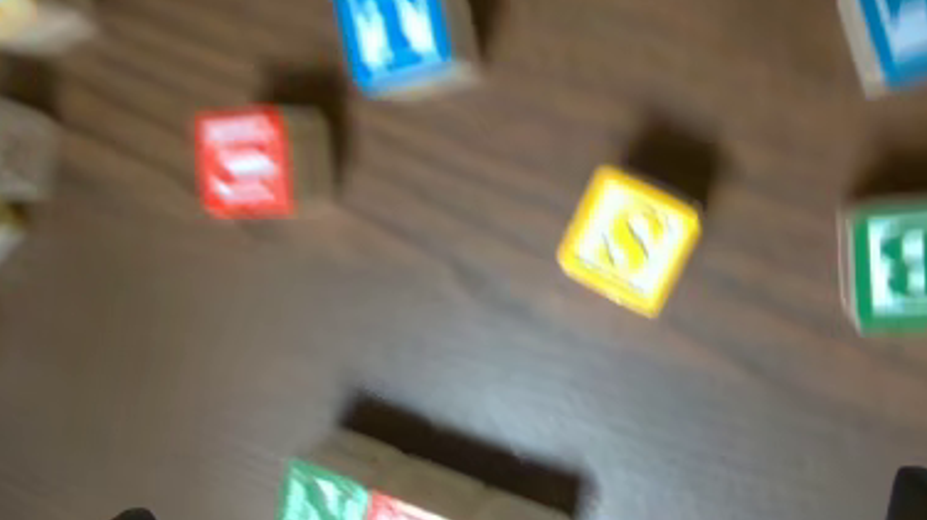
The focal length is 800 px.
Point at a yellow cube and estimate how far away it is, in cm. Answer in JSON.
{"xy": [634, 230], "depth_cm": 21.4}
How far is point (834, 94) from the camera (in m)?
0.223
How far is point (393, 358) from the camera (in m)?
0.272
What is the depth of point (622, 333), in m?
0.249
